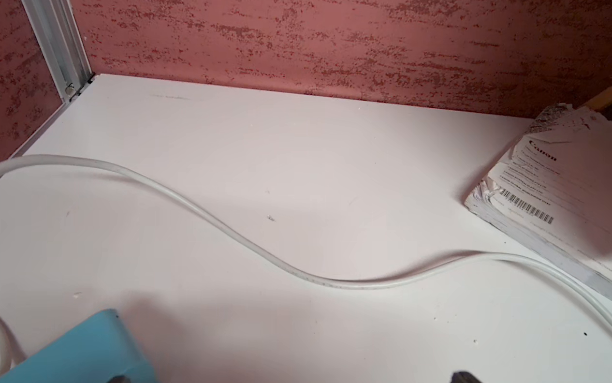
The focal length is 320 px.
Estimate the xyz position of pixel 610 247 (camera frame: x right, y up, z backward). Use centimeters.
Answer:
(23.7, -4.2, -26.4)

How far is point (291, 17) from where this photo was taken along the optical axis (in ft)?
1.293

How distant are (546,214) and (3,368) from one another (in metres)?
0.385

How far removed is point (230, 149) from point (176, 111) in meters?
0.088

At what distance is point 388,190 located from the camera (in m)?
0.300

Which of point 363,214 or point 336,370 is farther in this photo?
point 363,214

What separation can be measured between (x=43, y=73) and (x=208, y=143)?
0.251 m

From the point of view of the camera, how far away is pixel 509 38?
0.411 meters

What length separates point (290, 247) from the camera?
241 millimetres

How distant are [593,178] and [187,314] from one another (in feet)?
1.251

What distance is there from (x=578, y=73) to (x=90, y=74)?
2.091ft

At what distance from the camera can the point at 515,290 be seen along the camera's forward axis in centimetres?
23.8

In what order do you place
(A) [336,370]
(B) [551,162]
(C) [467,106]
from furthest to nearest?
(C) [467,106], (B) [551,162], (A) [336,370]

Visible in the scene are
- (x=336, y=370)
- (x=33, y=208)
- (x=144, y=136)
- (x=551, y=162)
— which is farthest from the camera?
(x=551, y=162)

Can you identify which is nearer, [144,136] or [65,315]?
[65,315]

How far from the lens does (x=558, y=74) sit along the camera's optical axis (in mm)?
439

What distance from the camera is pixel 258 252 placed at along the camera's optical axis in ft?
0.760

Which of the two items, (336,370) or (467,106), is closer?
(336,370)

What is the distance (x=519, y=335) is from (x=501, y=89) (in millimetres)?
342

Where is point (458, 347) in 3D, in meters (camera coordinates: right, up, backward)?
(0.093, -0.091, -0.202)

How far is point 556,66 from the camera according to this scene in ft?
1.423

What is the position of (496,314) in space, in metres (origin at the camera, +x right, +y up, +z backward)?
(0.128, -0.078, -0.222)

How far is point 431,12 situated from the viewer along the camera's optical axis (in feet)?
1.289
